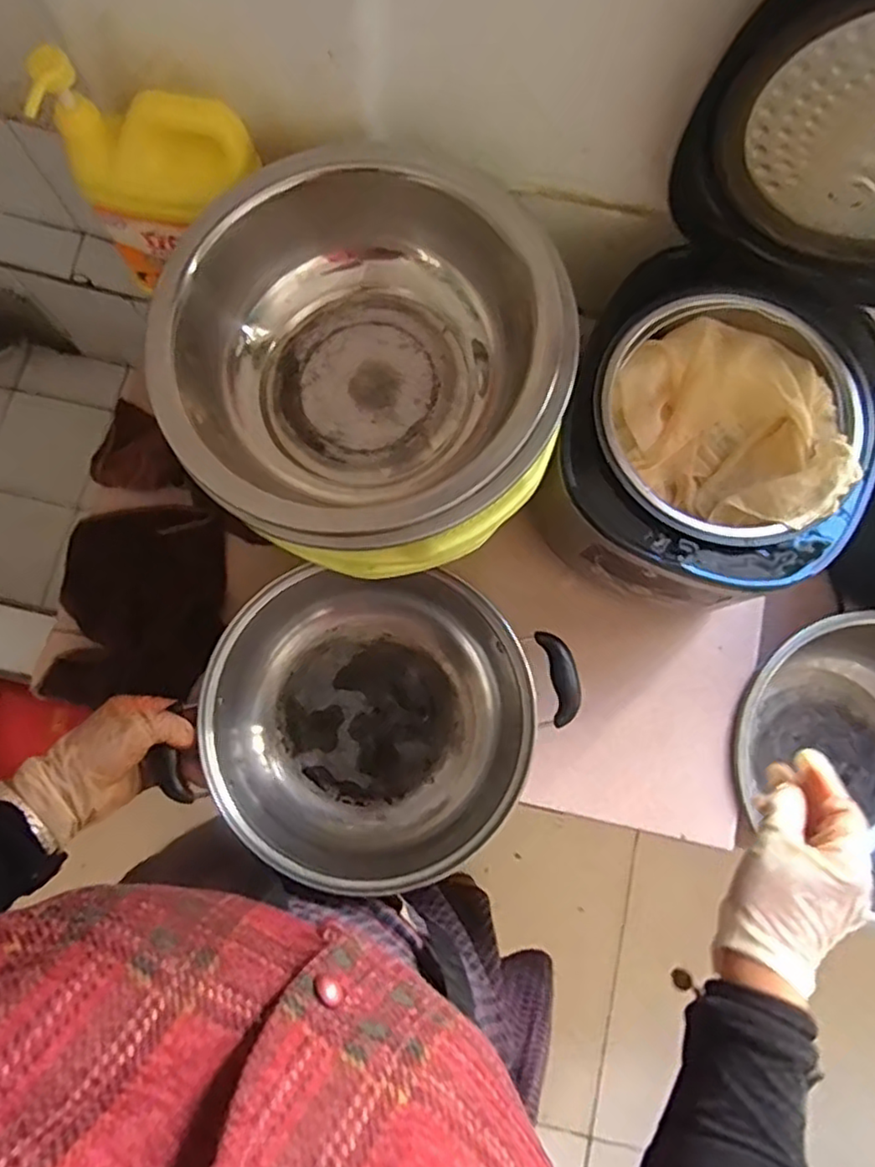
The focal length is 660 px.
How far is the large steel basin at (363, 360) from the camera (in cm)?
50.5
